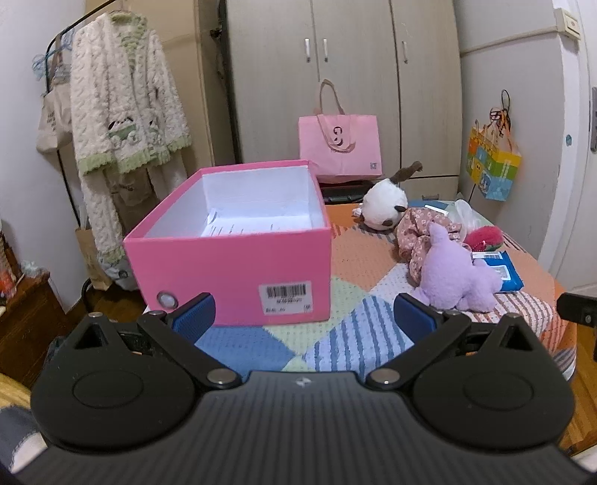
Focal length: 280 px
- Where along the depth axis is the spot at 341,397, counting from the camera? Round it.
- 5 centimeters
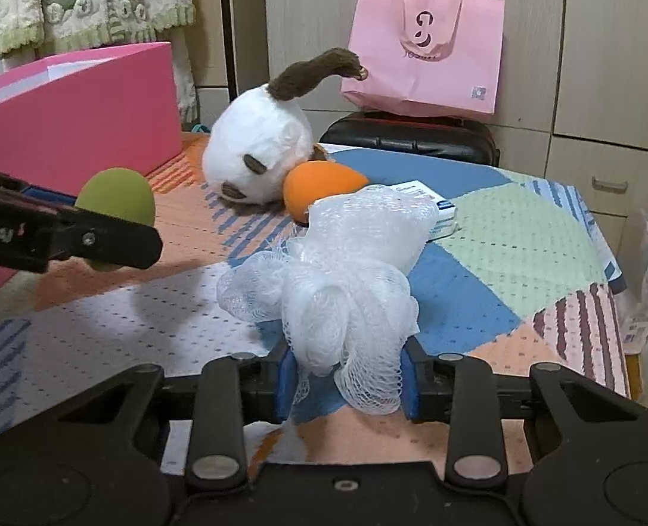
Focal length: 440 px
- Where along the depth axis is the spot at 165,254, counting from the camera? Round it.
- 26 centimeters
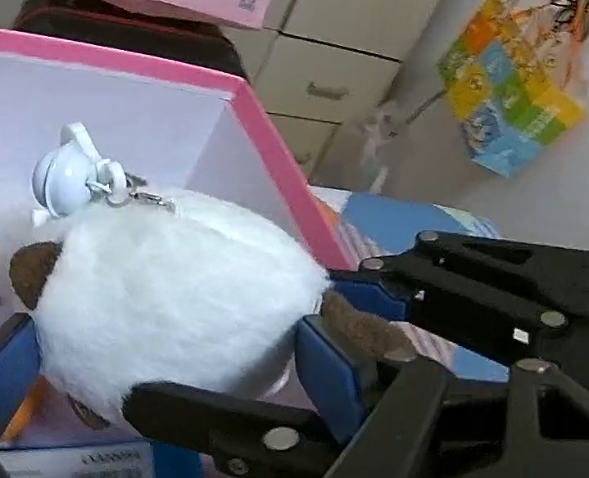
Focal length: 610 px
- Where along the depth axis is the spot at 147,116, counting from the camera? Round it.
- 31 centimeters
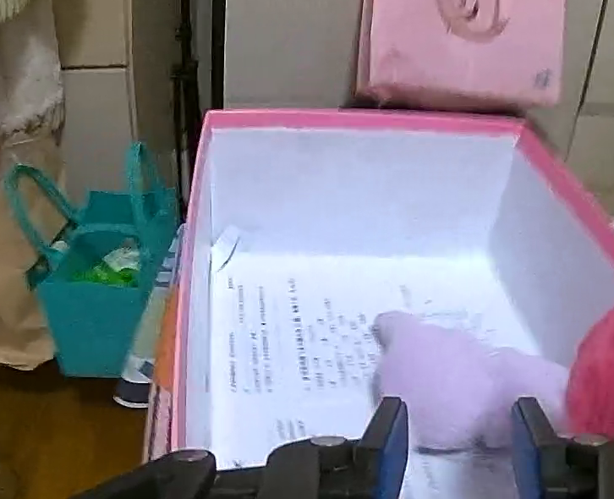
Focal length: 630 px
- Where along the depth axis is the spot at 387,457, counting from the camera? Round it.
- 11 centimeters
